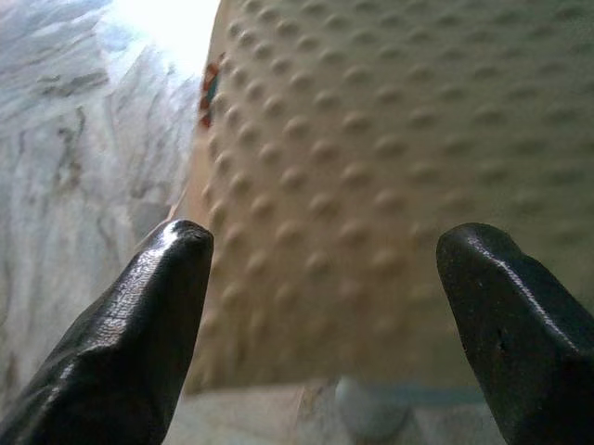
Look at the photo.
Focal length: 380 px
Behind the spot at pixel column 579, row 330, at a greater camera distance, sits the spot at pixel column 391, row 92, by 0.093 meters.
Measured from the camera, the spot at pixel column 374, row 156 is 0.139 meters away.
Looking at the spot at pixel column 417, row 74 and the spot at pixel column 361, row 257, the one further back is the spot at pixel column 417, row 74.
